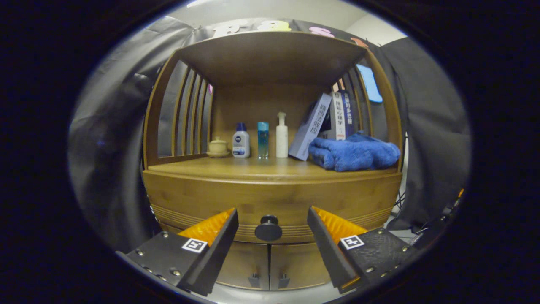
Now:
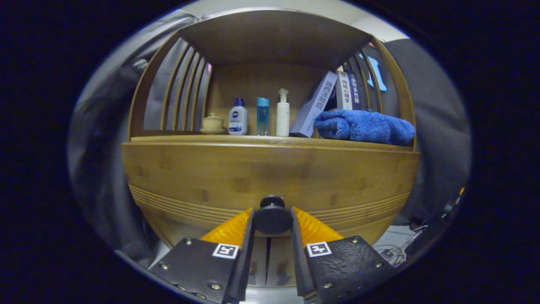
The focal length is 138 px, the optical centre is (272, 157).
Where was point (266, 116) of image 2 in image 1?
[267, 140]
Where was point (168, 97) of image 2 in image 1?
[176, 123]
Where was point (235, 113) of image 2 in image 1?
[238, 138]
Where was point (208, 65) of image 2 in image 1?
[209, 86]
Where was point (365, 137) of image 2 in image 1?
[347, 168]
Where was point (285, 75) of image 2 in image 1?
[283, 96]
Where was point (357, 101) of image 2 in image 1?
[349, 122]
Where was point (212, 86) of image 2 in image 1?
[215, 108]
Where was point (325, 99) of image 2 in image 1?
[319, 123]
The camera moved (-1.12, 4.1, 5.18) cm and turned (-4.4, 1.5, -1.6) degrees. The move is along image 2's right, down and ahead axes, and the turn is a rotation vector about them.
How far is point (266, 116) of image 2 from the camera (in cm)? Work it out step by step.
In image 1: (267, 140)
Lens distortion: too large to triangulate
Depth ≈ 43.6 cm
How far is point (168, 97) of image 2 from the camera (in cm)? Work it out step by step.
In image 1: (176, 123)
Lens distortion: too large to triangulate
Depth ≈ 24.2 cm
